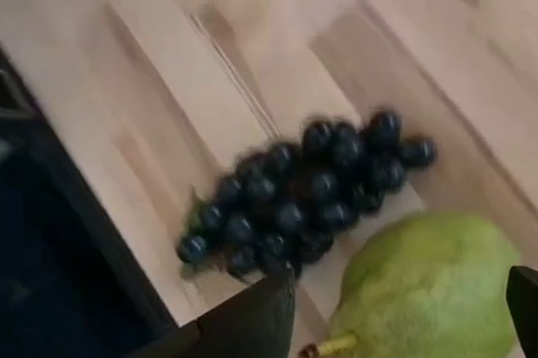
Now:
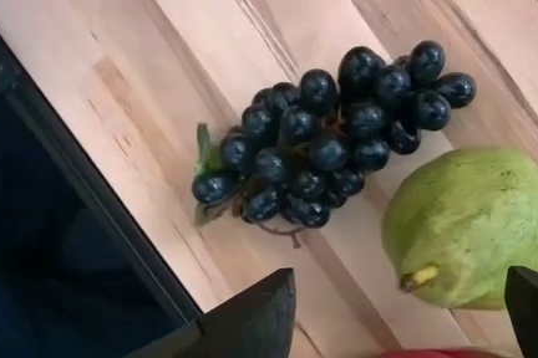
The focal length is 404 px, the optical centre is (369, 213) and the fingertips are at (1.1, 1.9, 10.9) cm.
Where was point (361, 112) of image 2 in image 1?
[318, 179]
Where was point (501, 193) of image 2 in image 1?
[448, 265]
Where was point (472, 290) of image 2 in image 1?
out of view
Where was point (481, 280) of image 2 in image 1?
[409, 354]
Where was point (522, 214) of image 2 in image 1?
[466, 284]
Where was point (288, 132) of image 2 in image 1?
[254, 198]
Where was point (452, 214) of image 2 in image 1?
[391, 284]
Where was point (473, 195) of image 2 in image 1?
[419, 265]
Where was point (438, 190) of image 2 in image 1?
[388, 257]
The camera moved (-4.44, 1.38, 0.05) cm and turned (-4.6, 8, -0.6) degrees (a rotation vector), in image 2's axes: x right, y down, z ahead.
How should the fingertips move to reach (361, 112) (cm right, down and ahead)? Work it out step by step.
Same point in image 1: (318, 179)
Lens distortion: small
Without the rotation = (318, 179) rotated by (4.6, -8, 0.6) degrees = (259, 144)
Shift in x = 259 - 361 = -102 px
Pixels from centre = 259 - 369 = -110 px
Depth = (focal length × move right - pixels from centre × move ahead) / shift = (404 × (-4.44) - (-110) × 0.05) / (-102) = (-1793.76 - (-5.5)) / (-102) = -1788.26 / (-102) = 17.5 cm
Right of the camera = (x - centre x) × depth / focal length = (361 - 369) × 17.5 / 404 = -0.3 cm
Down from the camera = (y - centre y) × depth / focal length = (112 - 213) × 17.5 / 404 = -4.4 cm
From the fingertips = (right, down, depth) - fingertips = (-0.3, -4.4, 17.5) - (1.1, 1.9, 10.9) = (-1.4, -6.3, 6.6) cm
Would closing now pinch that exact spot? no
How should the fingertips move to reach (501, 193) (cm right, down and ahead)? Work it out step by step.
Same point in image 1: (448, 265)
Lens distortion: small
Without the rotation = (448, 265) rotated by (4.6, -8, 0.6) degrees = (390, 232)
Shift in x = 390 - 501 = -111 px
Pixels from centre = 390 - 369 = 21 px
Depth = (focal length × move right - pixels from centre × move ahead) / shift = (404 × (-4.44) - 21 × 0.05) / (-111) = (-1793.76 - 1.05) / (-111) = -1794.81 / (-111) = 16.2 cm
Right of the camera = (x - centre x) × depth / focal length = (501 - 369) × 16.2 / 404 = 5.3 cm
Down from the camera = (y - centre y) × depth / focal length = (193 - 213) × 16.2 / 404 = -0.8 cm
From the fingertips = (right, down, depth) - fingertips = (5.3, -0.8, 16.2) - (1.1, 1.9, 10.9) = (4.2, -2.7, 5.3) cm
Would closing now pinch that exact spot? no
